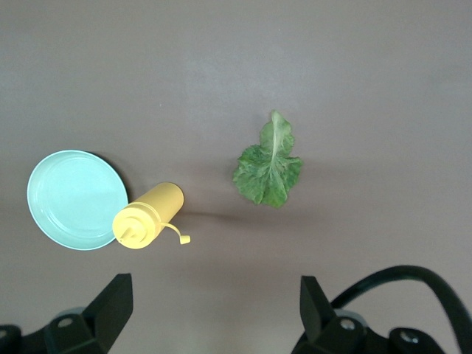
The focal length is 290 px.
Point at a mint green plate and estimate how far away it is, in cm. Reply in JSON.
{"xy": [74, 199], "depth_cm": 56.3}
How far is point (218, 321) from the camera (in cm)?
60.4
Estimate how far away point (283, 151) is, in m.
0.51
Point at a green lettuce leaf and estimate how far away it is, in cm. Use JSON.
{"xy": [268, 166], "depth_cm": 51.8}
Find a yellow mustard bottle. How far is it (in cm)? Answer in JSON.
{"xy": [147, 216], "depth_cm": 39.2}
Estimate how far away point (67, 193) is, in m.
0.56
